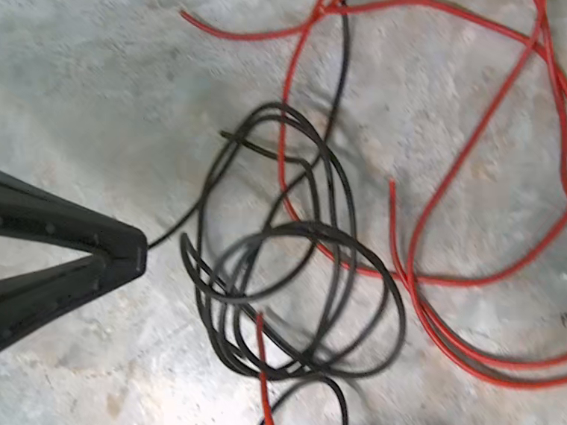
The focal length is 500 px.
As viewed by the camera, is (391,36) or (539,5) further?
(391,36)

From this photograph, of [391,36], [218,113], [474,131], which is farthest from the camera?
[218,113]

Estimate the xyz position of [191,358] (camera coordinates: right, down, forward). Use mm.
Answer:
(-47, 72, 261)

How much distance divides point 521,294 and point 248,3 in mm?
205

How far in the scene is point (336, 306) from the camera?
24.5cm

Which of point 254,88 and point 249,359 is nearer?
point 249,359

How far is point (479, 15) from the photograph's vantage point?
0.823ft

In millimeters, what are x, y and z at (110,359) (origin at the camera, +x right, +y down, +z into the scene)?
(-94, 76, 275)

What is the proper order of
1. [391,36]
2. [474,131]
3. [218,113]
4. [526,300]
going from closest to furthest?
[526,300], [474,131], [391,36], [218,113]

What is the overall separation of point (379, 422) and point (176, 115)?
0.189 metres

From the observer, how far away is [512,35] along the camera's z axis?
0.796 ft

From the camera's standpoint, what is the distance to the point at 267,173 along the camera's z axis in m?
0.269

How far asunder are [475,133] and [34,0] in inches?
11.36

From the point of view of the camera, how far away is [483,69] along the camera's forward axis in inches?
9.65

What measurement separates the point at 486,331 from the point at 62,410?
0.228 m

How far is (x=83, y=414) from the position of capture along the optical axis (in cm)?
27.4

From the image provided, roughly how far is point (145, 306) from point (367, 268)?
12.3cm

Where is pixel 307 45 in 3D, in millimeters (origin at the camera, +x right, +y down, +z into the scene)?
(14, -83, 276)

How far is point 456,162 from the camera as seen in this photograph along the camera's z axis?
0.782 ft

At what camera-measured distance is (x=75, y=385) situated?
0.279 m

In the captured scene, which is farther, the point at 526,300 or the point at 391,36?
the point at 391,36

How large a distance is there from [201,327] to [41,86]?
18.0cm

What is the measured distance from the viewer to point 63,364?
0.931 feet
